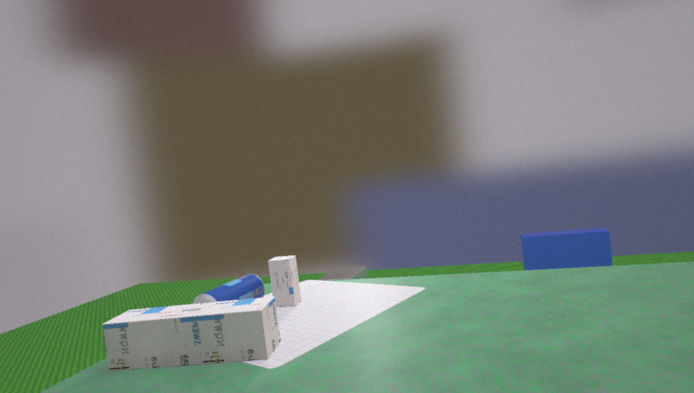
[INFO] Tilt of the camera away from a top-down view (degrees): 87
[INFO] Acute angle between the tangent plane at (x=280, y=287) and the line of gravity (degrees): 0
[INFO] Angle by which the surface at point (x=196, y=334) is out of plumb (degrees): 0
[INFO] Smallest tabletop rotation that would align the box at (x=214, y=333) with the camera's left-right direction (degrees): 8
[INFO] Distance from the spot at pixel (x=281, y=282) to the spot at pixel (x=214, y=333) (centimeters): 22.6
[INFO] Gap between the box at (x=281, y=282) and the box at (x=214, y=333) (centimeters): 16.4
